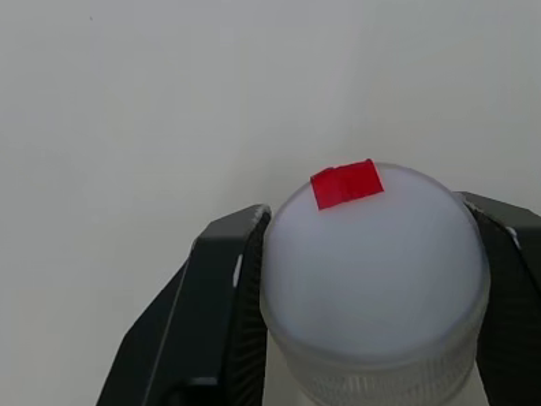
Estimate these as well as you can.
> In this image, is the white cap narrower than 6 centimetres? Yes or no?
yes
